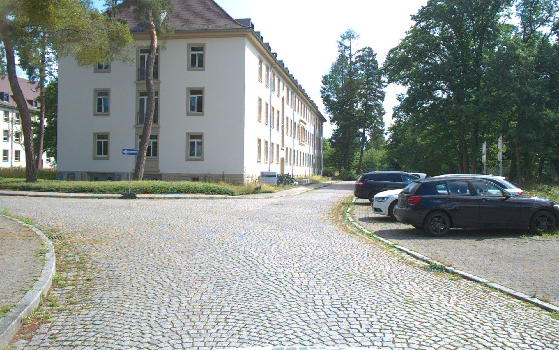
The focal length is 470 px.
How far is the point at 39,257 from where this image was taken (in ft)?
25.2

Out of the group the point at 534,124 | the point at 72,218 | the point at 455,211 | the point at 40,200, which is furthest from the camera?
the point at 534,124

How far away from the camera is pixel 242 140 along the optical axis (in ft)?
125

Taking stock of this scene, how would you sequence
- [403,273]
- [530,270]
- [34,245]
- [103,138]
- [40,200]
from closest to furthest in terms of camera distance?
[403,273]
[530,270]
[34,245]
[40,200]
[103,138]

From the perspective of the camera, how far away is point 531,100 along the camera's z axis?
155 ft

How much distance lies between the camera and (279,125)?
172ft

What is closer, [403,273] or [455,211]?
[403,273]

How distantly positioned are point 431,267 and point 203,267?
401cm

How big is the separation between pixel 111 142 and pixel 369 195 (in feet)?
83.2

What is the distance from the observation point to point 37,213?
631 inches

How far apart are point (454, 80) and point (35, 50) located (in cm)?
5041

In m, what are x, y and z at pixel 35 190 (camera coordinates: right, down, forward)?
(-14.02, 0.97, 26.46)

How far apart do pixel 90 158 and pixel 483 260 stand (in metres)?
37.6

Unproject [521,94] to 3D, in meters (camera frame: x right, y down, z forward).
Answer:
(22.69, -7.12, 44.99)

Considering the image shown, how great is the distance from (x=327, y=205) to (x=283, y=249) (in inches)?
473

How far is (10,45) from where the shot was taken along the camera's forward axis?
9324 mm

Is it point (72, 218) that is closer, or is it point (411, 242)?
point (411, 242)

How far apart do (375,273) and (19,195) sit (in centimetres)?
2320

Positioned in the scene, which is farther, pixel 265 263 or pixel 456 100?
pixel 456 100

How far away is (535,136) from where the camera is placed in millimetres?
47174

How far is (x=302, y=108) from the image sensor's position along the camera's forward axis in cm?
7015

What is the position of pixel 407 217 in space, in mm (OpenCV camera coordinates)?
(3217, 1130, 12280)

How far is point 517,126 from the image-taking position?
4540 centimetres
